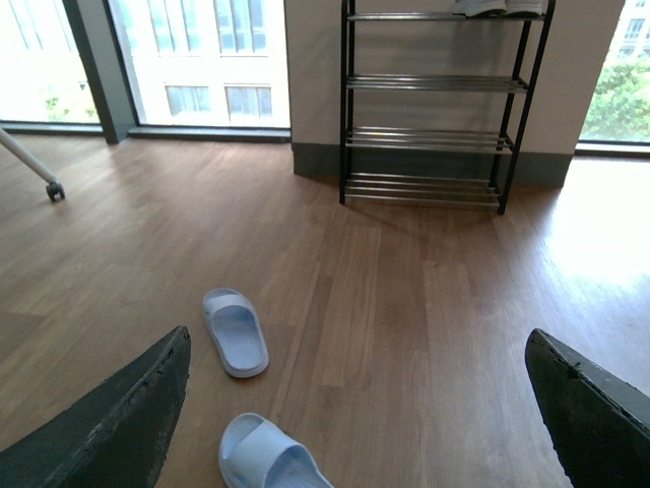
How much farther off is the surface at 131,190 than the surface at 69,305? Round it.
48 centimetres
Verify: the surface at 489,204 has smaller depth from the camera than the surface at 316,388. Reply YES or NO.
NO
Looking at this photo, what's the depth of the surface at 136,222? Round it.
118 centimetres
Find the real distance, not the image one, between the surface at 69,305 and the surface at 136,222. Round it.
36 centimetres
What's the 3D distance the surface at 131,190 to the surface at 606,444? Round it.
149 centimetres
The surface at 606,444 — depth? Round it.
7 centimetres
